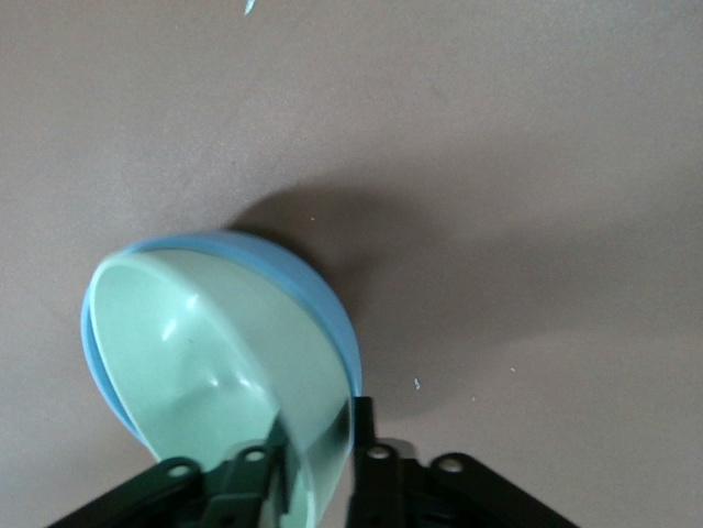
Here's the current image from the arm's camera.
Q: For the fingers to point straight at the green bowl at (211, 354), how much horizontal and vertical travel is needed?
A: 0.059 metres to the left, 0.011 metres up
